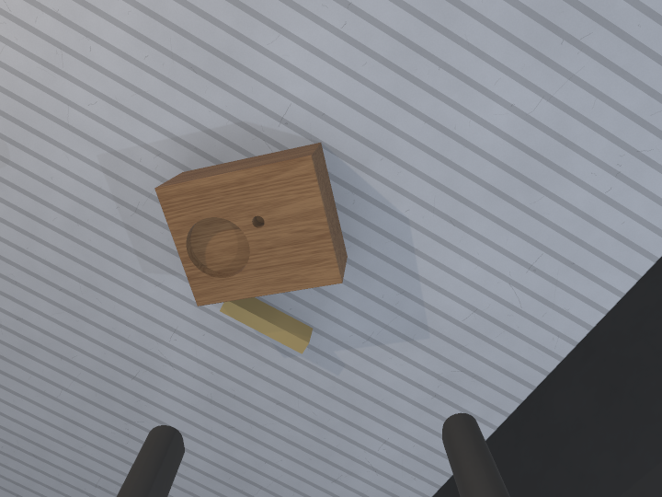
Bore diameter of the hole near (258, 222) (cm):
0.8
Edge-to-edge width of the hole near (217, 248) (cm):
4.4
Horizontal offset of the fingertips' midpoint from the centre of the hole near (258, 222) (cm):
6.1
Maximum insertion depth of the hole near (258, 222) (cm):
1.1
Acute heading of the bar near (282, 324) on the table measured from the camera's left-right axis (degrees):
29
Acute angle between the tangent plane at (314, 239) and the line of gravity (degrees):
90
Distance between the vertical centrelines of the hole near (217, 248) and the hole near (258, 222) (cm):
3.5
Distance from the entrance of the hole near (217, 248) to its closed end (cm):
0.8
